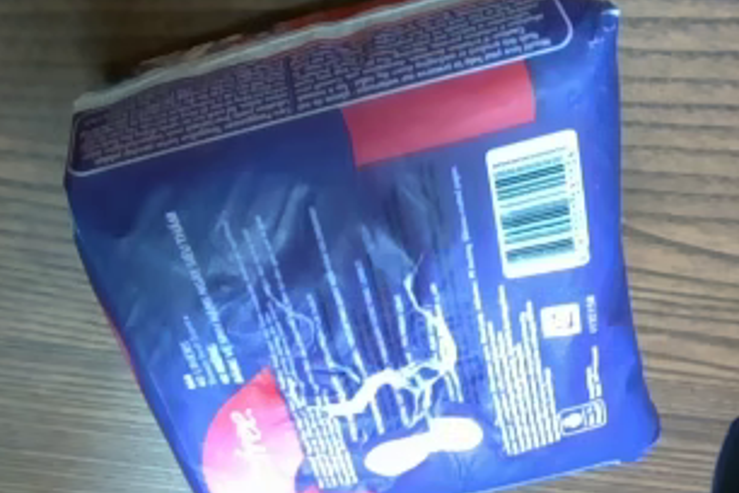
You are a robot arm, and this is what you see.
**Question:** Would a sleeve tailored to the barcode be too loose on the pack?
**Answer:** no

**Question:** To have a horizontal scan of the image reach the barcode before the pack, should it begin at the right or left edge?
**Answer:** right

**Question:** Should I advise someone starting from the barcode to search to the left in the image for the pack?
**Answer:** yes

